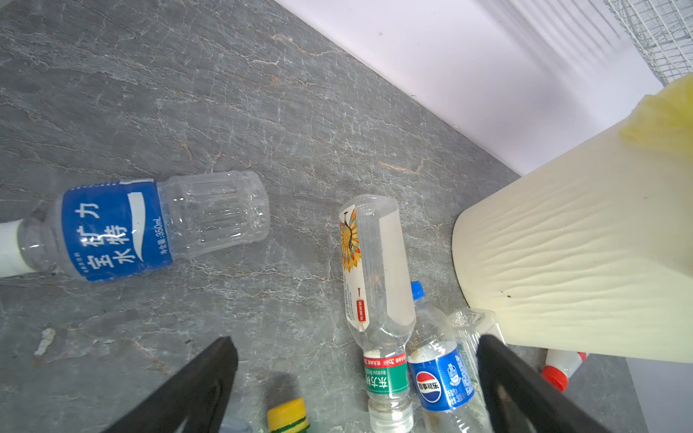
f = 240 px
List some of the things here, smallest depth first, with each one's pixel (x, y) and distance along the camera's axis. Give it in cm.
clear plastic container: [107, 231], 15.2 cm
clear plastic container: [380, 313], 22.4 cm
clear plastic container: [450, 402], 23.4 cm
cream trash bin: [591, 250], 23.5 cm
clear plastic container: [469, 324], 28.8 cm
white bottle with red cap: [560, 365], 39.8 cm

